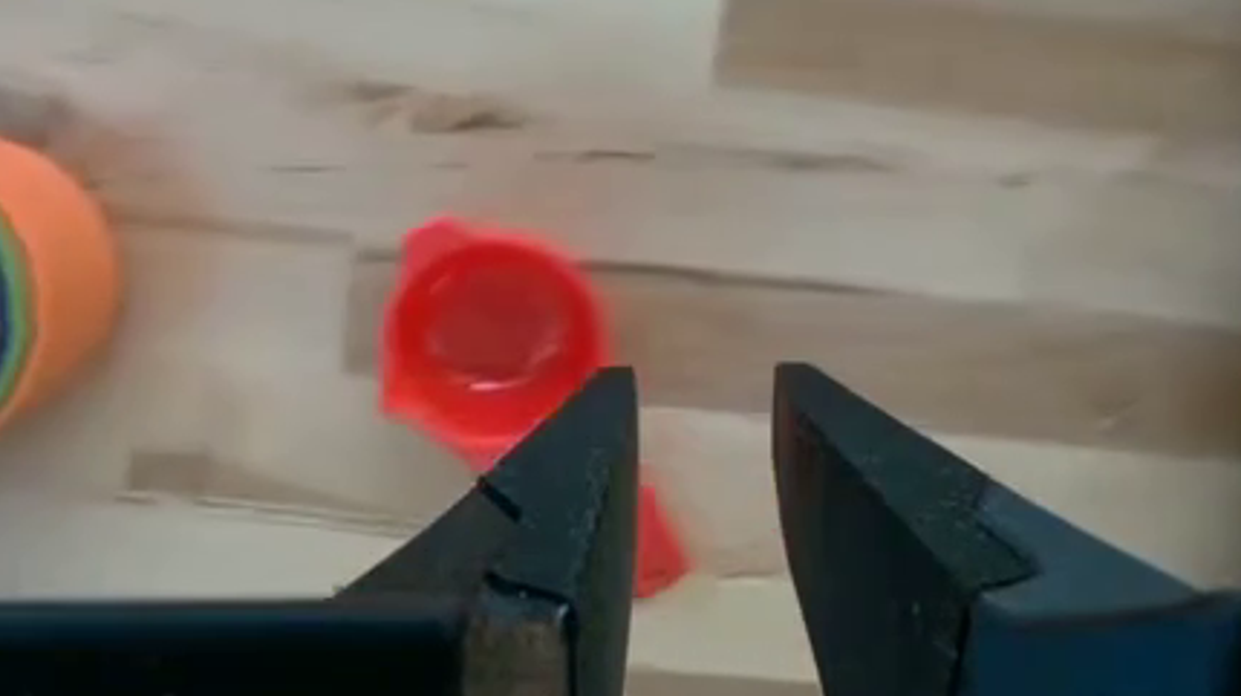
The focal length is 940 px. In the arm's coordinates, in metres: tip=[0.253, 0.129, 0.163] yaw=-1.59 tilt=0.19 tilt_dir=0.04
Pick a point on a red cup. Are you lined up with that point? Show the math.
Red cup: pixel (497, 342)
Where the gripper would land: (669, 204)
Offset right in the image ≈ -0.050 m
Offset up in the image ≈ -0.040 m
Image right, in the arm's axes = (cos(yaw), sin(yaw)) = (cos(-1.59), sin(-1.59)) = (-0.019, -1.000)
Image up, in the arm's axes = (-sin(yaw), cos(yaw)) = (1.000, -0.019)
Move = offset right × image right + offset up × image up = -0.050 × (-0.019, -1.000) + (-0.040) × (1.000, -0.019) = (-0.039, 0.051) m
New position = tip + move = (0.253, 0.129) + (-0.039, 0.051) = (0.214, 0.180) m
Distance to move = √((-0.039)² + 0.051²) = 0.064 m
Lined up (within 0.02 m)? 0.064 ≥ 0.02, so no
